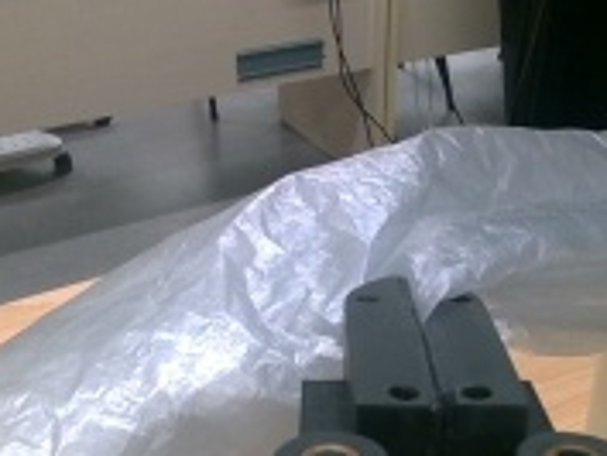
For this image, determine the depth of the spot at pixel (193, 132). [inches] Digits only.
89.3
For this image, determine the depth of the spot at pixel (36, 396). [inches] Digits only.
5.4
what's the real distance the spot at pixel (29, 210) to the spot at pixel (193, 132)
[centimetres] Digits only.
58.9
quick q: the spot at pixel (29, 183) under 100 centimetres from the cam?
No
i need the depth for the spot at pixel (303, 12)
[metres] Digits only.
1.644
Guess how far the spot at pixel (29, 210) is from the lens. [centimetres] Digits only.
185.9
